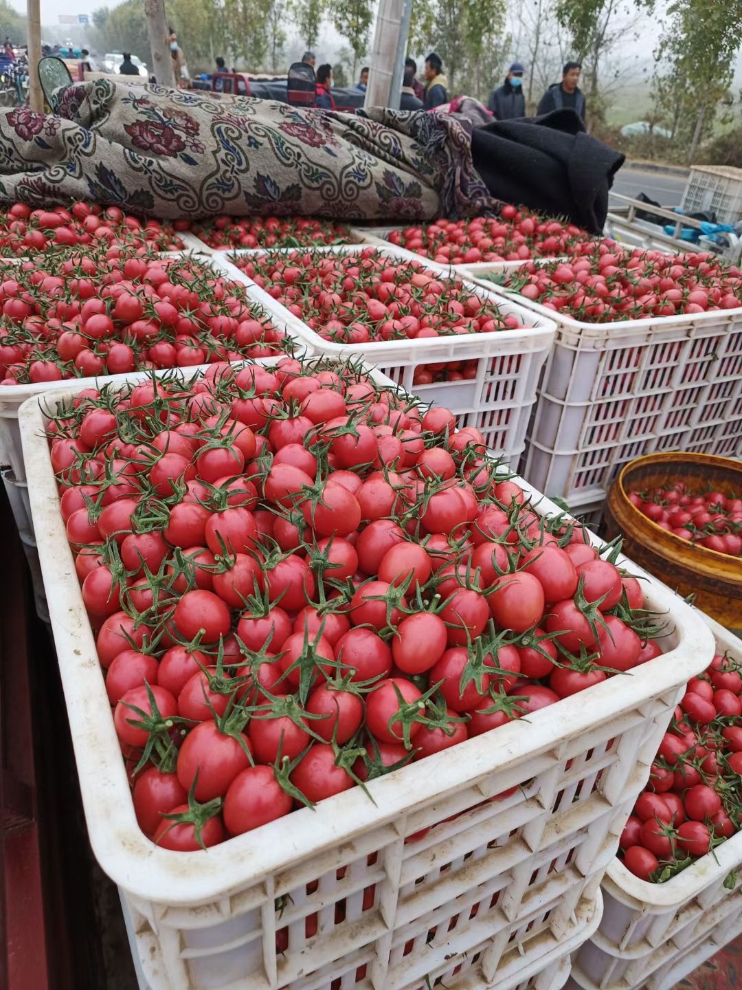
Between the white plastic crate at (464, 399) and the red tomato at (254, 800), the one closer to the camera is the red tomato.
From the viewpoint, the pile of tomatoes at (316, 590) is farther than the crate rim at (335, 811) by approximately 115 millimetres.
The nearer to the camera, of the surface at (126, 317) and the surface at (359, 808), is the surface at (359, 808).
